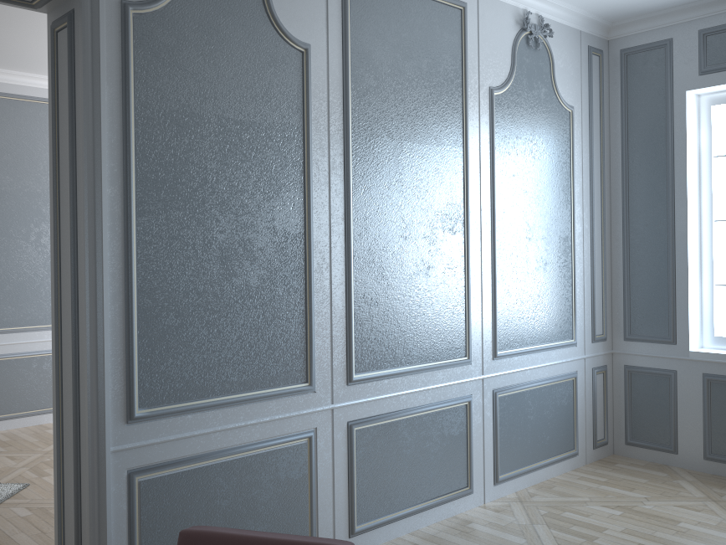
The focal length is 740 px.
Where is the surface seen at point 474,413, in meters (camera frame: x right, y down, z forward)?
(0.57, 0.73, 3.82)

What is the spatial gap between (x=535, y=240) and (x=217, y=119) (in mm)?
2112

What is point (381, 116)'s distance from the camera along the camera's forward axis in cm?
336

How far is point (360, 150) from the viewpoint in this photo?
327 centimetres

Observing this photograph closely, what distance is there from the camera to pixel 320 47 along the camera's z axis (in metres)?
3.11

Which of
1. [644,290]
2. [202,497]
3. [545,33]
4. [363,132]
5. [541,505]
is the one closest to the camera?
[202,497]

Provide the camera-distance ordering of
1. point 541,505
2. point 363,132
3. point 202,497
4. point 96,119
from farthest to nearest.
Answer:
point 541,505, point 363,132, point 202,497, point 96,119

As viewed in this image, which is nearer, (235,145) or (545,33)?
(235,145)

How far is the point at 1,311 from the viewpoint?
5694mm

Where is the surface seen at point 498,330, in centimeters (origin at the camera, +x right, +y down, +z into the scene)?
(72, 31, 395)

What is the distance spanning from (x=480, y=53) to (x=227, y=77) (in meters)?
1.58

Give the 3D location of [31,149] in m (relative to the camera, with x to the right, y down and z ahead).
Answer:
(-2.60, -0.97, 5.82)

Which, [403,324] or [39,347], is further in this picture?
[39,347]

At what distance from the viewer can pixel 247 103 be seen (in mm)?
2864

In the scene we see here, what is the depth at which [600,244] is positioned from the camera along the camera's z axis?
466 centimetres

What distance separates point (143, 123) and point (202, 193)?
0.33m

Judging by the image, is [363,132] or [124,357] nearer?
[124,357]

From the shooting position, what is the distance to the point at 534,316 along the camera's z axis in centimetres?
418

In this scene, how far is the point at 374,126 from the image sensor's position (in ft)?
10.9

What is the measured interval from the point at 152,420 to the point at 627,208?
10.8 ft

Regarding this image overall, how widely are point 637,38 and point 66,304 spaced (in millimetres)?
3736

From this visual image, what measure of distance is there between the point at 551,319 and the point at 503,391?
60 centimetres

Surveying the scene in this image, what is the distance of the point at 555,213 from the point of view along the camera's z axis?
14.2 feet
